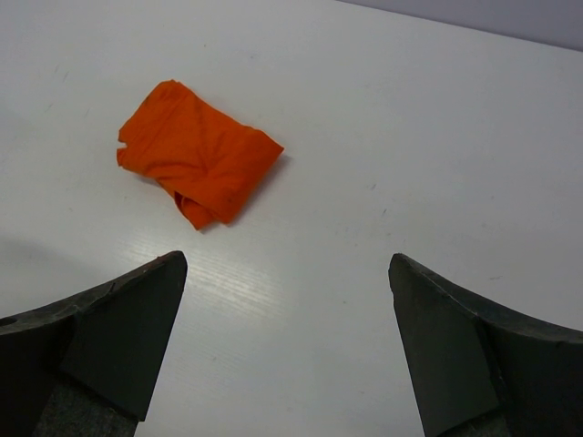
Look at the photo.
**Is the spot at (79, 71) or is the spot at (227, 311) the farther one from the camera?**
spot at (79, 71)

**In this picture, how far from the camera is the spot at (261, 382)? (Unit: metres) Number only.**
0.393

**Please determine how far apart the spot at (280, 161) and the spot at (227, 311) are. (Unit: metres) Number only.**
0.204

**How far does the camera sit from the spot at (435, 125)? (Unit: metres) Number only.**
0.483

